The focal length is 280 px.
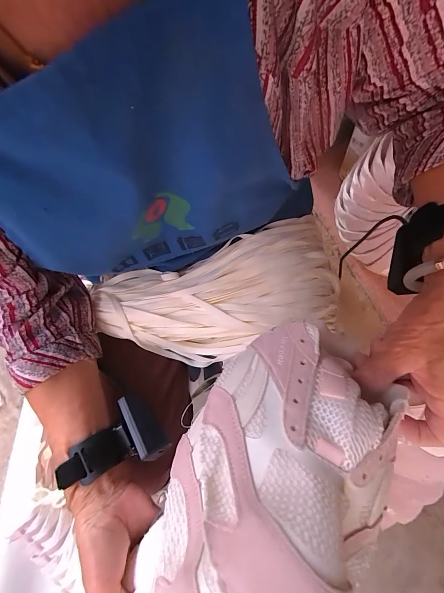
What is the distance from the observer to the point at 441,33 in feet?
0.632

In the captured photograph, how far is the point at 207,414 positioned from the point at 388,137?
64.9 cm

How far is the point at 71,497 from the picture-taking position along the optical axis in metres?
0.251

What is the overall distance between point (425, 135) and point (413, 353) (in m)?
0.186

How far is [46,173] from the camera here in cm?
18.1

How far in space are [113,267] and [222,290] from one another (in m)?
0.125

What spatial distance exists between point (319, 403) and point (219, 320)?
0.542 feet

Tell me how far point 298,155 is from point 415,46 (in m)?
0.099

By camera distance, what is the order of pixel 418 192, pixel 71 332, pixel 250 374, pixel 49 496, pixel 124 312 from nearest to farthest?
pixel 250 374
pixel 418 192
pixel 71 332
pixel 124 312
pixel 49 496

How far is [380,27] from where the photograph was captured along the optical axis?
7.43 inches

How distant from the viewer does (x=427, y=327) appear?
0.205m

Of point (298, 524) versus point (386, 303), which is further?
point (386, 303)

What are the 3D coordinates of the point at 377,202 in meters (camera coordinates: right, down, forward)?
(0.340, -0.205, 0.619)

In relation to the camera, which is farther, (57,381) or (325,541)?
(57,381)

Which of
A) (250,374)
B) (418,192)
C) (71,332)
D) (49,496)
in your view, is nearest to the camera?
(250,374)

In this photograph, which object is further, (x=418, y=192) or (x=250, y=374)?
(x=418, y=192)

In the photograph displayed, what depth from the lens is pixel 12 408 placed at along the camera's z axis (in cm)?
83.8

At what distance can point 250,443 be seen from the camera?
16.6cm

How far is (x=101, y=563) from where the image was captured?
0.224 m

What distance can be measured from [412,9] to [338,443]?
0.881 ft

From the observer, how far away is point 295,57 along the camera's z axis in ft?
0.580

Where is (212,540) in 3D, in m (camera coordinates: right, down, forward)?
(-0.004, 0.111, 0.129)

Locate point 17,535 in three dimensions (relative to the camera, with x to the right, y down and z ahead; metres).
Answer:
(-0.431, 0.502, 0.596)
